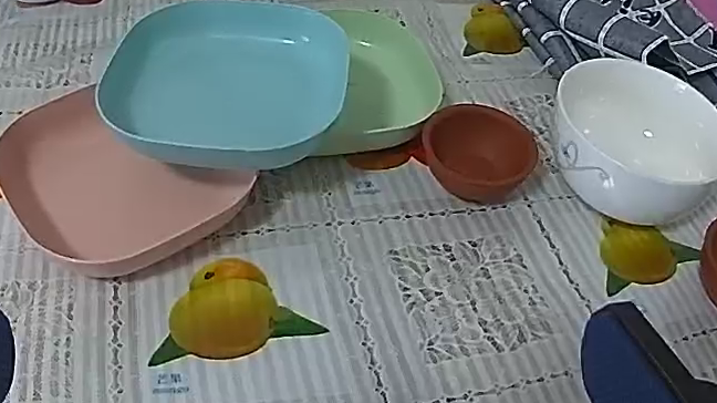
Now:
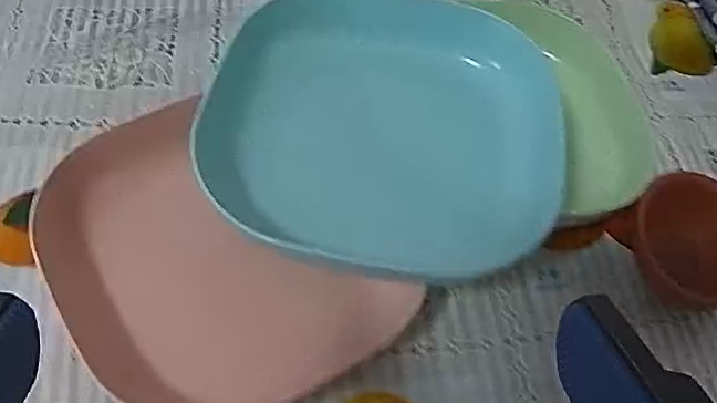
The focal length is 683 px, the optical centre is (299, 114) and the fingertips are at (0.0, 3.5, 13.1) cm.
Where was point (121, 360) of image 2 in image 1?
[51, 243]
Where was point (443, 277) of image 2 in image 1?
[269, 170]
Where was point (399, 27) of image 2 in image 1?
[240, 23]
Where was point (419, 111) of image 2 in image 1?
[255, 76]
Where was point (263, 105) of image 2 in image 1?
[147, 79]
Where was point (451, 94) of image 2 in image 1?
[275, 62]
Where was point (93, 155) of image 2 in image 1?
[33, 120]
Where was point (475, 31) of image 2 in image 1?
[294, 21]
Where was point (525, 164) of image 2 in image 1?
[324, 97]
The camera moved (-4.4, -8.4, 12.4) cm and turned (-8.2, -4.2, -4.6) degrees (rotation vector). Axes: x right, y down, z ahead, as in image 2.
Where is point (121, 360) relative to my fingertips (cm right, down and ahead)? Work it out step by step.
Same point in image 1: (51, 243)
Lens distortion: significant, but it mostly cancels in the depth
Corrected for the turn = (51, 243) rotated by (8.2, 4.2, 4.6) degrees = (104, 125)
Shift in y = 125 − 360 = -235 px
Pixels from centre = 125 − 114 = 11 px
Depth = (focal length × move down − pixels from centre × move ahead) ÷ shift = (683 × (-8.4) − 11 × 12.4) ÷ (-235) = (-5737.2 − 136.4) ÷ (-235) = -5873.6 ÷ (-235) = 25.0 cm
Right of the camera ≈ -7.0 cm
Down from the camera ≈ 9.7 cm
Offset = (right, down, depth) − fingertips = (-7.0, 9.7, 25.0) − (0.0, 3.5, 13.1) = (-7.0, 6.2, 11.9) cm
If I closed now, would that point be between the fingertips? no
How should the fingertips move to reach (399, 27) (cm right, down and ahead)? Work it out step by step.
Same point in image 1: (240, 23)
Lens distortion: small
Corrected for the turn = (240, 23) rotated by (8.2, 4.2, 4.6) degrees = (301, -81)
Shift in y = -81 − 27 = -108 px
Pixels from centre = -81 − 114 = -195 px
Depth = (focal length × move down − pixels from centre × move ahead) ÷ shift = (683 × (-8.4) − (-195) × 12.4) ÷ (-108) = (-5737.2 − (-2418)) ÷ (-108) = -3319.2 ÷ (-108) = 30.7 cm
Right of the camera = (x − centre x) × depth ÷ focal length = (399 − 299) × 30.7 ÷ 683 = 4.5 cm
Down from the camera = (y − centre y) × depth ÷ focal length = (27 − 114) × 30.7 ÷ 683 = -3.9 cm
Offset = (right, down, depth) − fingertips = (4.5, -3.9, 30.7) − (0.0, 3.5, 13.1) = (4.5, -7.4, 17.6) cm
If I closed now, would that point be between the fingertips? no
